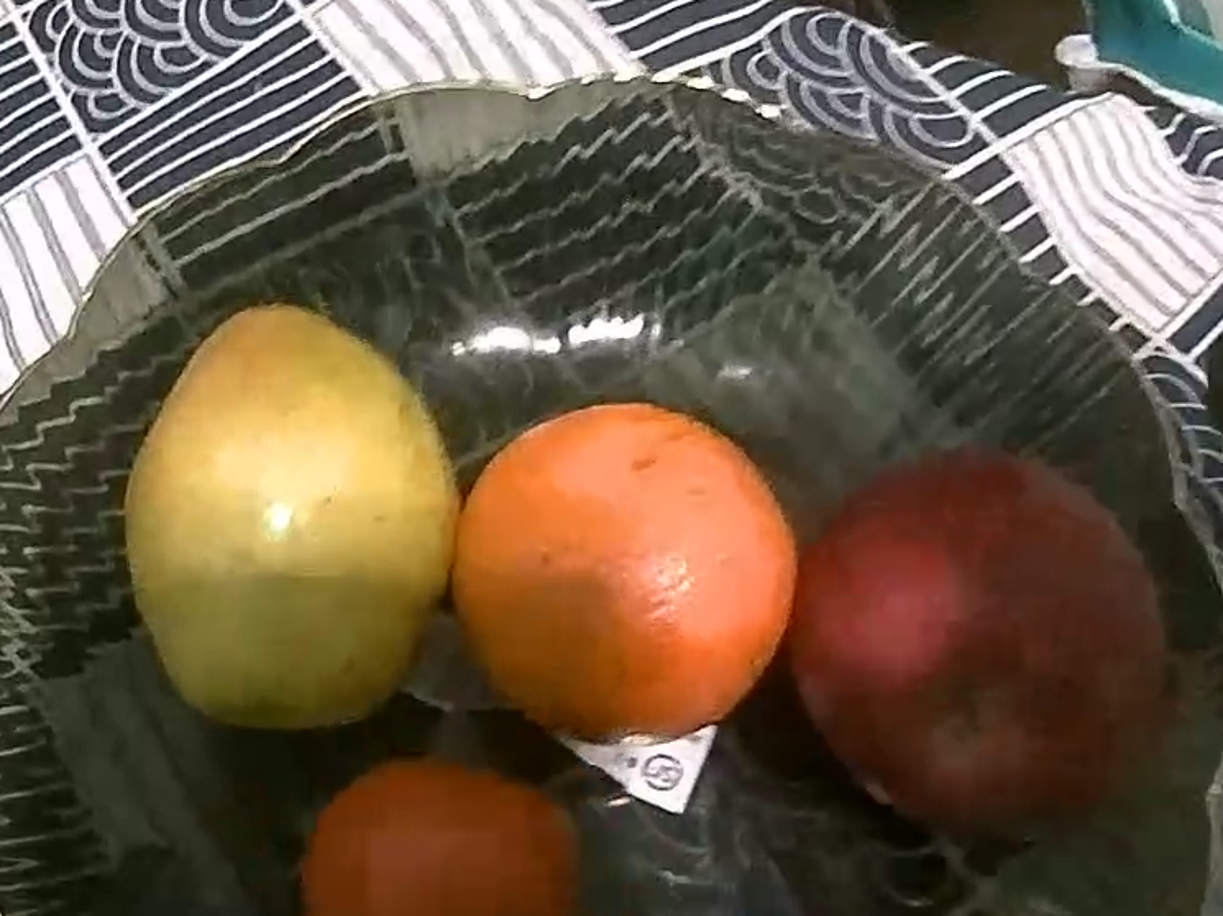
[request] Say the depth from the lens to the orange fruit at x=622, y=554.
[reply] I'd estimate 165 millimeters.
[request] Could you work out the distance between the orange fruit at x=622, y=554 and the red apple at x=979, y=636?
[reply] Around 61 millimeters, point to point.
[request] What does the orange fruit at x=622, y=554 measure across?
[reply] Close to 60 millimeters.
